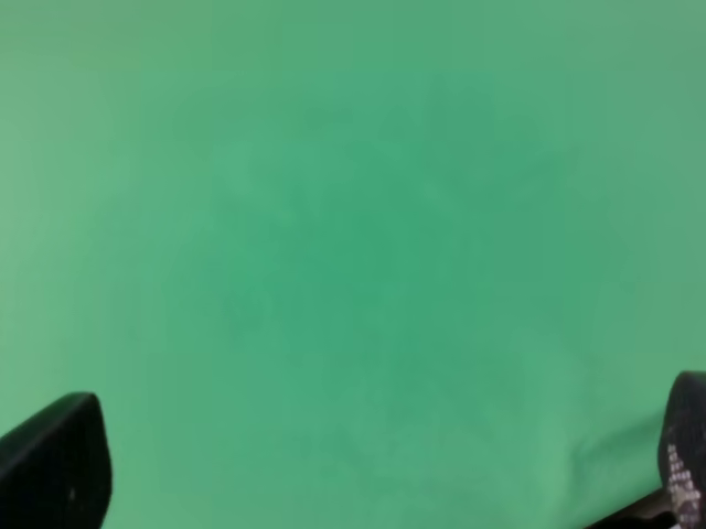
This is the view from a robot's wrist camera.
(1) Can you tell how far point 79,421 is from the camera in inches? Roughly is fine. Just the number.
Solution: 4
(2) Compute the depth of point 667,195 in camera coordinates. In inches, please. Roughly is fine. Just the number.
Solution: 16
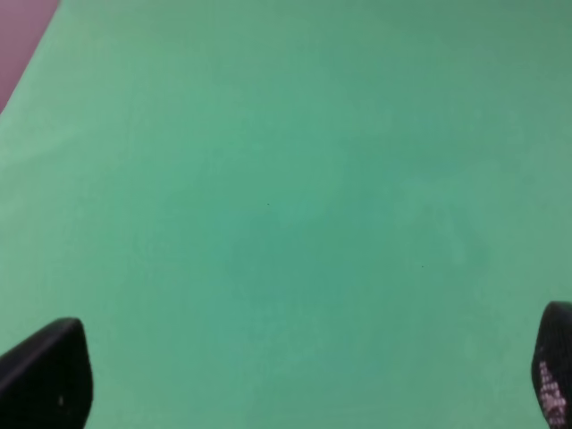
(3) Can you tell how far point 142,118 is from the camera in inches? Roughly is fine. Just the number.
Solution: 17
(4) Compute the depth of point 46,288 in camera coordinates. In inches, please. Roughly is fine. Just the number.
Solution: 14
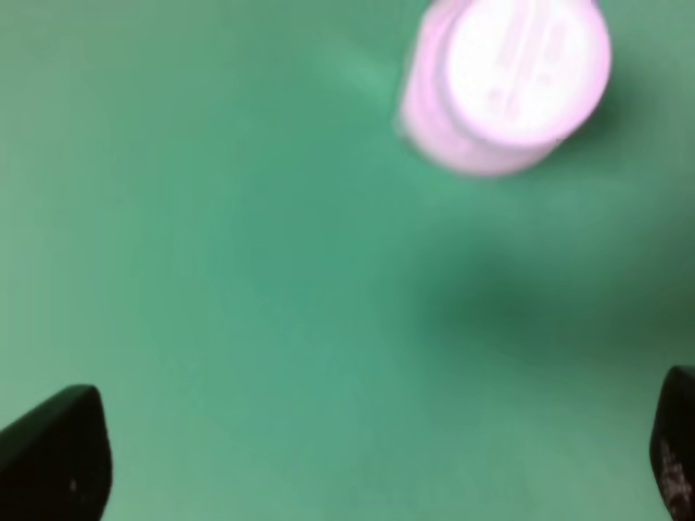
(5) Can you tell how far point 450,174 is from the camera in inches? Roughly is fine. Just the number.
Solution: 12
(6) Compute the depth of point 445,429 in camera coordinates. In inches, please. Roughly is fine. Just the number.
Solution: 13
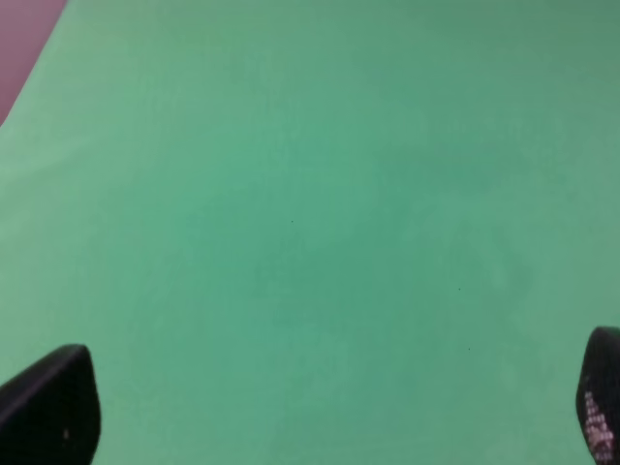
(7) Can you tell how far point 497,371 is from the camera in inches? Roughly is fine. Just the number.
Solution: 14
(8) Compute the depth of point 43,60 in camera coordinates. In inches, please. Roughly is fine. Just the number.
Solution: 19
